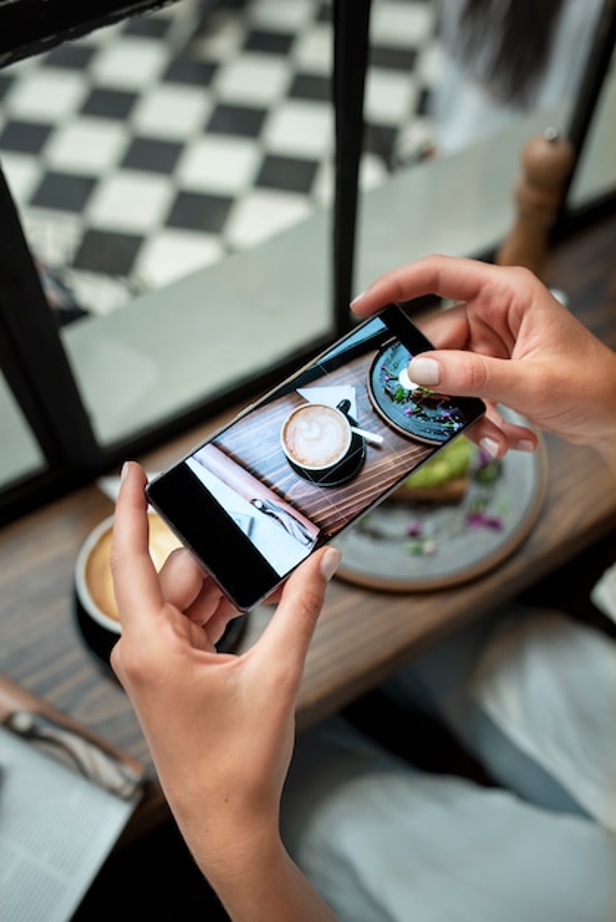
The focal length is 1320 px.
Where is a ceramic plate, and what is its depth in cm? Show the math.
Pixel: (447, 529)
Edges: (342, 578), (544, 483)
Size in pixels = sqrt((544 - 342)^2 + (578 - 483)^2) = 223 px
Actual size ≈ 16.4 cm
Depth = focal length * actual size / size in pixels = 1320 * 16.4 / 223 = 97.1 cm
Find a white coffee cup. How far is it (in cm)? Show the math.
Pixel: (100, 570)
Edges: (80, 609), (156, 516)
Size in pixels = sqrt((156 - 80)^2 + (609 - 516)^2) = 120 px
Actual size ≈ 8.2 cm
Depth = focal length * actual size / size in pixels = 1320 * 8.2 / 120 = 90.2 cm
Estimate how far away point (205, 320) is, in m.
1.09
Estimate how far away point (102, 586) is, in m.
0.90
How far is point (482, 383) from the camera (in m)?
0.78
